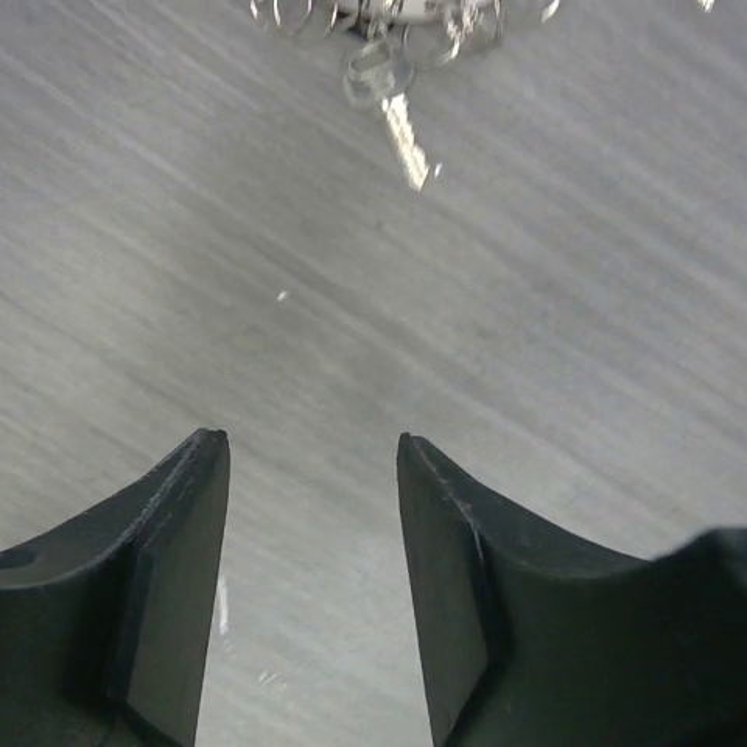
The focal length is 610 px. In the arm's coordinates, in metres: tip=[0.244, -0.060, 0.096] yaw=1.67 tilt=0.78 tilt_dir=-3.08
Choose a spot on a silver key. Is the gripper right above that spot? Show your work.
Silver key: pixel (377, 70)
Going straight down, the gripper lands at: (304, 404)
Error right in the image ≈ 0.026 m
Error up in the image ≈ 0.121 m
Image right, in the arm's axes = (cos(yaw), sin(yaw)) = (cos(1.67), sin(1.67)) = (-0.099, 0.995)
Image up, in the arm's axes = (-sin(yaw), cos(yaw)) = (-0.995, -0.099)
Move = error right × image right + error up × image up = 0.026 × (-0.099, 0.995) + 0.121 × (-0.995, -0.099) = (-0.123, 0.014) m
New position = tip + move = (0.244, -0.060) + (-0.123, 0.014) = (0.121, -0.046) m
Length of the move = √((-0.123)² + 0.014²) = 0.124 m
Lined up (within 0.02 m)? 0.124 ≥ 0.02, so no
